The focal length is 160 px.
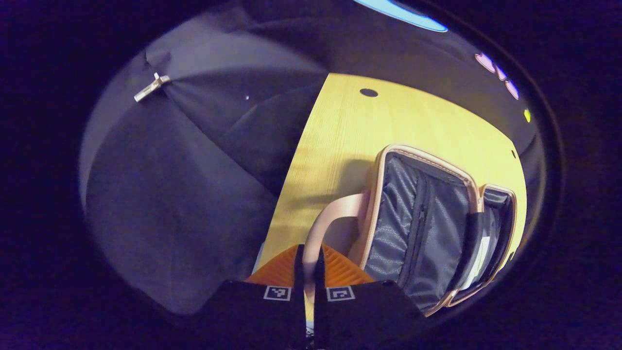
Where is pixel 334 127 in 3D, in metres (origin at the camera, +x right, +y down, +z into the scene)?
(0.048, -0.116, 0.298)

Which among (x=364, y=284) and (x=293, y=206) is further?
(x=293, y=206)

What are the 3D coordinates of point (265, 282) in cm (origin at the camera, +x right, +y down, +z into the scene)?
(-2.8, 7.3, 7.2)

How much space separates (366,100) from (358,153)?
0.185 metres

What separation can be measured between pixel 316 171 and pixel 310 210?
2.89 inches

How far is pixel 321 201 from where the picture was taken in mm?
236

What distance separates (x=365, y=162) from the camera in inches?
10.21

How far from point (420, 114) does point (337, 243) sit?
0.397 metres

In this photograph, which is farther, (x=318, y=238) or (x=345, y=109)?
(x=345, y=109)

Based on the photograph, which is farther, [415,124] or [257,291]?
[415,124]

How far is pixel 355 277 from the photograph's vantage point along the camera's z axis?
3.10 inches

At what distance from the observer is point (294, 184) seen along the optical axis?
0.825ft

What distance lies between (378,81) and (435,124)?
0.226 meters

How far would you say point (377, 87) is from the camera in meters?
0.349

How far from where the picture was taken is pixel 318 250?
0.117 metres

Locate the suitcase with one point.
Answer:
(427,223)

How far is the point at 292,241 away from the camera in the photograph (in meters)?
0.211

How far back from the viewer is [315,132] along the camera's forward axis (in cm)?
29.5
